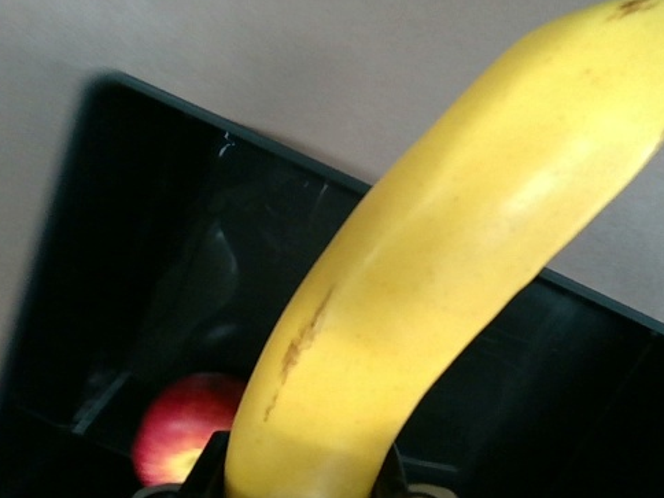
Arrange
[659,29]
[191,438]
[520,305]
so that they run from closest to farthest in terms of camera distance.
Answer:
[659,29] < [191,438] < [520,305]

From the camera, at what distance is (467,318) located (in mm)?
109

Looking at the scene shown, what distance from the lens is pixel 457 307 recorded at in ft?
0.351

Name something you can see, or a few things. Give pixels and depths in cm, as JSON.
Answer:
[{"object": "banana", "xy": [441, 287], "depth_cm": 10.5}, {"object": "box", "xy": [99, 247], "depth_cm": 26.4}]

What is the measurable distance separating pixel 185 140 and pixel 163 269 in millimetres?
76

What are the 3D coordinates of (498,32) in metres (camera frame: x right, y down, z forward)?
(0.085, -0.111, 0.277)

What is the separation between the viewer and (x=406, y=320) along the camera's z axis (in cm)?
10.7

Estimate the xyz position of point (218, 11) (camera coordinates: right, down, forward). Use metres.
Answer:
(-0.058, -0.122, 0.280)

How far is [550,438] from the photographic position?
0.324m

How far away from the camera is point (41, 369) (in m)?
0.261

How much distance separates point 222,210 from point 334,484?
0.209 metres

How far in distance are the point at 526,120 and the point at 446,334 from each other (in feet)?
0.146

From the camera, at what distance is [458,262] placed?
104 millimetres

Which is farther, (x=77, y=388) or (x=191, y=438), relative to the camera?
(x=77, y=388)

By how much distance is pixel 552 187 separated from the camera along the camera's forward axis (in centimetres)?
10.0

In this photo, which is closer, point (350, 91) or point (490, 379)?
point (350, 91)

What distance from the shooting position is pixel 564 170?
99mm

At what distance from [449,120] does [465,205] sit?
20 millimetres
